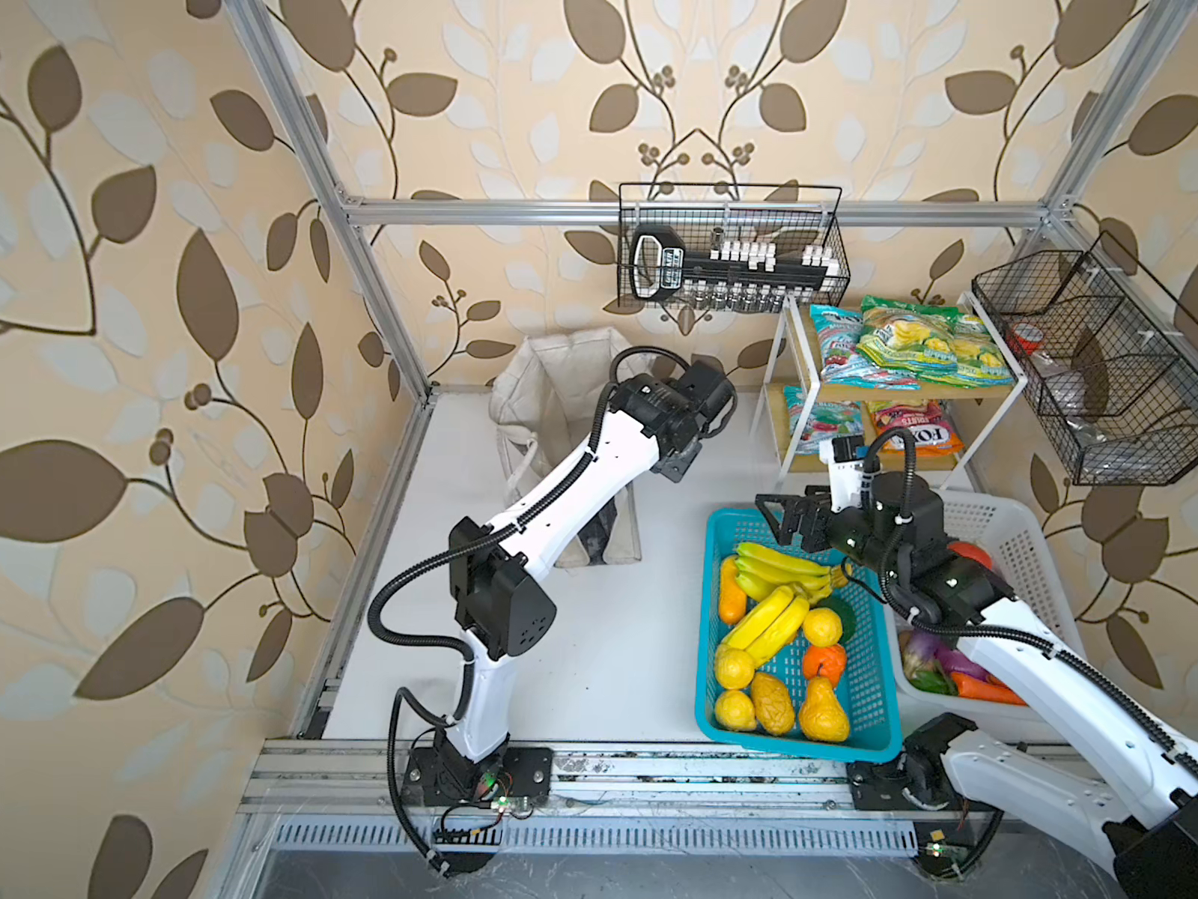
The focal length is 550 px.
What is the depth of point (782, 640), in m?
0.80
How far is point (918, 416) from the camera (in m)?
0.93
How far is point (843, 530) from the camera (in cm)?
65.9
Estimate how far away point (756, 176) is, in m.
0.90
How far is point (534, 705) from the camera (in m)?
0.93
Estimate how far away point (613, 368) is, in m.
0.71
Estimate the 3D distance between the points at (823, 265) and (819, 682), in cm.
61.4
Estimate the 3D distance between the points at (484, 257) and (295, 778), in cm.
86.8
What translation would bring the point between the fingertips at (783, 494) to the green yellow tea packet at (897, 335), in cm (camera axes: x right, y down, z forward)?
15.3, -22.0, -1.5
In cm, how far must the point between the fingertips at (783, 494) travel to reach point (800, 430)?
10.5
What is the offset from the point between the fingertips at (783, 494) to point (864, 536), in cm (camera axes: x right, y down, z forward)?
6.3, 3.7, -12.8
